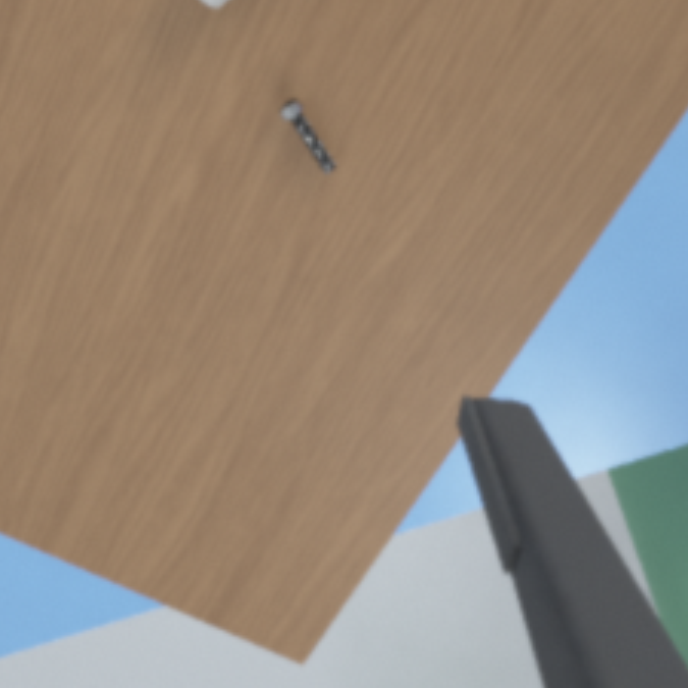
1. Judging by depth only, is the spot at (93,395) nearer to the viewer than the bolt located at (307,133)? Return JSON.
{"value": false}
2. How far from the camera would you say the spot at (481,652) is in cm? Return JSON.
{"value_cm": 168.5}
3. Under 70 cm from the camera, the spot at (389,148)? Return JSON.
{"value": true}
